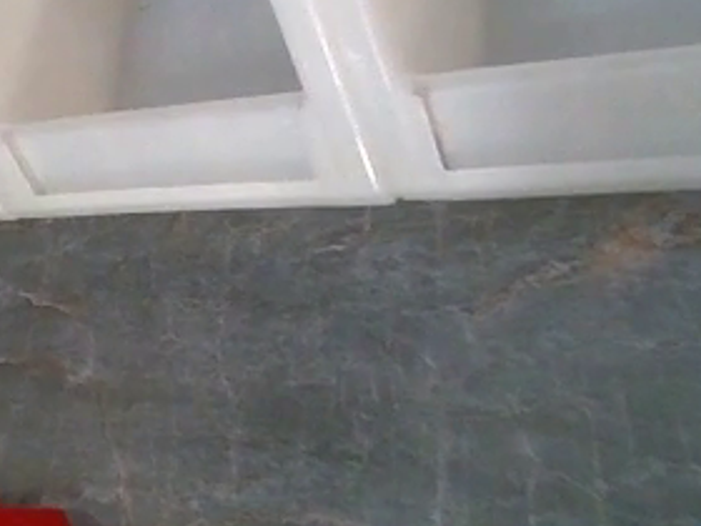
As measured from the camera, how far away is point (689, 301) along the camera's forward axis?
211mm

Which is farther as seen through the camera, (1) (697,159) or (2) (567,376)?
(2) (567,376)

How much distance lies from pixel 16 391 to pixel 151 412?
0.179ft

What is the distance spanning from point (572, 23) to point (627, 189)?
0.187 feet

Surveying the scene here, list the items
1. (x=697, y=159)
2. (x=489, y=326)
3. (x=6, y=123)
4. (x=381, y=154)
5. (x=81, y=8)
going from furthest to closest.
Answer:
(x=81, y=8) → (x=6, y=123) → (x=489, y=326) → (x=381, y=154) → (x=697, y=159)

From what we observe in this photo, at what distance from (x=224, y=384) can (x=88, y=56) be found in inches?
4.22

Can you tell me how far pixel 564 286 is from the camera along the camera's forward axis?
224 mm

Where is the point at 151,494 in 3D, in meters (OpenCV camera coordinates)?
(-0.054, 0.062, 0.267)

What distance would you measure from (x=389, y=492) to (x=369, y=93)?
0.094 metres

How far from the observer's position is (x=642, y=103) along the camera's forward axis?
18.1 cm

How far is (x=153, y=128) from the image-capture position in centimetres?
23.3

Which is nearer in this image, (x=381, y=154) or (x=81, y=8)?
(x=381, y=154)

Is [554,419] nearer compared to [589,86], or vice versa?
[589,86]

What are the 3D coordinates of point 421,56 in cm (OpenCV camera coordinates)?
(1.5, -4.3, 20.3)

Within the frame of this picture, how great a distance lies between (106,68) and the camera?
11.54 inches

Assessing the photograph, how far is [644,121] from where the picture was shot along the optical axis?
0.599 feet

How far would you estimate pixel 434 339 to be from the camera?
0.236m

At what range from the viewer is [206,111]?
0.224 meters

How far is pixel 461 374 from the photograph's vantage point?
231mm

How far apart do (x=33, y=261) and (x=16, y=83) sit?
68 mm

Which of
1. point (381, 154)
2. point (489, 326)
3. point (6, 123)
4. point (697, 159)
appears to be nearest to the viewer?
point (697, 159)

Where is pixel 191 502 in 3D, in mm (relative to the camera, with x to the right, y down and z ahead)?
(-42, 62, 260)

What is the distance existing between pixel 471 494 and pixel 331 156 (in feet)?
0.266
